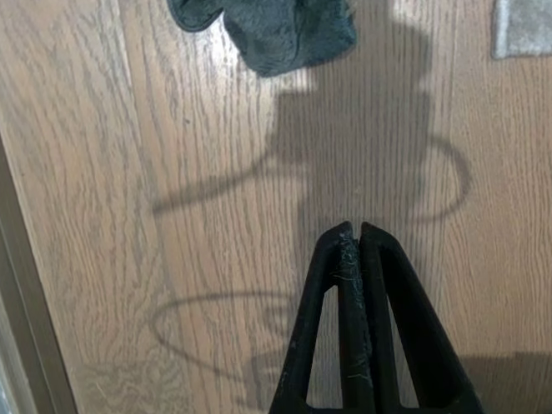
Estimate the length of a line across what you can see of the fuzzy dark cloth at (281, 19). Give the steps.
True span ≈ 12.8 cm
Edges: (175, 19), (352, 19)
Span in the image = 352 - 175 = 177 px
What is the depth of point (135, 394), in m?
0.56
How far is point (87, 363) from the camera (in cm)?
54.5
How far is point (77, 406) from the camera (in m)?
0.57
